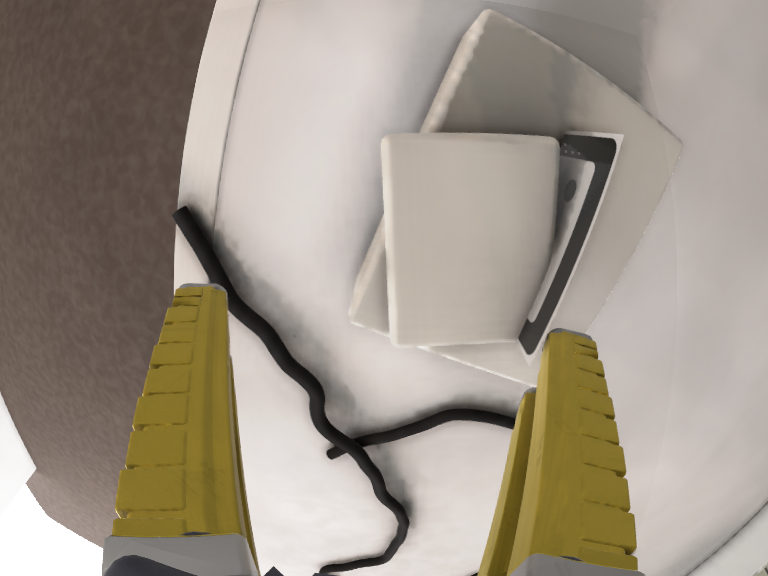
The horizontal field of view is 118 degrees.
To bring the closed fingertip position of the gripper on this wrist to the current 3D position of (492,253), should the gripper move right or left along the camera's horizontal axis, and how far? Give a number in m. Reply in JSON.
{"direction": "right", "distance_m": 0.043}

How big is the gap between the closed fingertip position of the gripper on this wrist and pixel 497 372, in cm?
8.9

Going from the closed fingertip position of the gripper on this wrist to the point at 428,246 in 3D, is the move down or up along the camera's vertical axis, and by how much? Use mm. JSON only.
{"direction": "up", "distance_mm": 42}

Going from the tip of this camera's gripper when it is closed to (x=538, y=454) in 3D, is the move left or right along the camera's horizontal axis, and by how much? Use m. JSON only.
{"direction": "right", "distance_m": 0.038}

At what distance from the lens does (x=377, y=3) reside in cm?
17.1

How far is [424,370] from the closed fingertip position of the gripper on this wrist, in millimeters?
132

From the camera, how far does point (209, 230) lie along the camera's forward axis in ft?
0.742

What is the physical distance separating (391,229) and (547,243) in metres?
0.063

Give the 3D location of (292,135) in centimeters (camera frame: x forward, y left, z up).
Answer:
(20.4, 5.4, 9.0)

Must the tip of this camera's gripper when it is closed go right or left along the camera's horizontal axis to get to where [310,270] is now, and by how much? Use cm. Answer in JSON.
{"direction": "left", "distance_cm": 4.8}

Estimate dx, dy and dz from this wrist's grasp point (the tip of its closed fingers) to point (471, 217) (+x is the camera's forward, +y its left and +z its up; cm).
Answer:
(-0.7, -3.3, 5.3)

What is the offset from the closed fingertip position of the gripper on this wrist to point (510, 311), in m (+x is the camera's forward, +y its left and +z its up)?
(0.009, -0.054, 0.016)

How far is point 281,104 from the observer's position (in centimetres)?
19.6

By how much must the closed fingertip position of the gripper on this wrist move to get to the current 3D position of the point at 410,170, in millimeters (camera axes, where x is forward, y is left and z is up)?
(-14, -9, 69)

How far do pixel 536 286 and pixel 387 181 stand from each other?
7.5 centimetres

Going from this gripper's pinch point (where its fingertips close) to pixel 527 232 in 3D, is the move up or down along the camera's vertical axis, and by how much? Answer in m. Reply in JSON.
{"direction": "up", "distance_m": 0.048}

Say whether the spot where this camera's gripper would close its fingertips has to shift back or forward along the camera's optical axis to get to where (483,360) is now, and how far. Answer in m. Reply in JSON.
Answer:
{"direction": "forward", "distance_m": 0.054}

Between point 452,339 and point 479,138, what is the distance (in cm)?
8.4

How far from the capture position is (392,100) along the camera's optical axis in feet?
0.641

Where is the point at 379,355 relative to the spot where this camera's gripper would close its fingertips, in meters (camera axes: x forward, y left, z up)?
(0.119, 0.003, -0.022)
